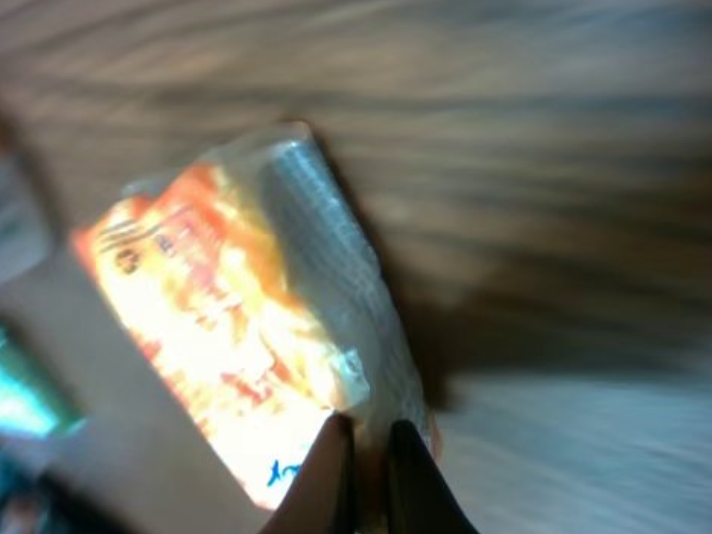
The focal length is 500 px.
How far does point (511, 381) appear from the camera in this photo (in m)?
0.093

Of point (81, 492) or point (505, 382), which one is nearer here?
point (505, 382)

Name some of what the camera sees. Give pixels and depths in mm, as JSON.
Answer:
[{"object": "packet", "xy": [236, 318], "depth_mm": 108}]

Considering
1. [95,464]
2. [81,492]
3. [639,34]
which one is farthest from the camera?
[81,492]

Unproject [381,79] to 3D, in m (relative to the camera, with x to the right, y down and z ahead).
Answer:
(0.004, -0.029, 0.076)

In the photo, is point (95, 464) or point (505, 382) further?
point (95, 464)

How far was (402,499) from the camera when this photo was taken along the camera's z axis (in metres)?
0.064

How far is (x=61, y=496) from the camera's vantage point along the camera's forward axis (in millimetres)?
485

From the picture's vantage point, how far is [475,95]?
0.225 feet

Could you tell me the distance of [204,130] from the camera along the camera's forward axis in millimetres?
105

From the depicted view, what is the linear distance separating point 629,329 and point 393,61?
0.178 feet

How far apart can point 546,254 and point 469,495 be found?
73 millimetres

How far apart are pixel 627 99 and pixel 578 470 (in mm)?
72

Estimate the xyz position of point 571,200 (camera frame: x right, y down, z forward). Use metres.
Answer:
(0.031, -0.010, 0.068)

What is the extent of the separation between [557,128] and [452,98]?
16 mm

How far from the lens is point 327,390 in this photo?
91 millimetres

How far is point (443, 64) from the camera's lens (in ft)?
0.226

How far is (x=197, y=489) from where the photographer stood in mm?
248
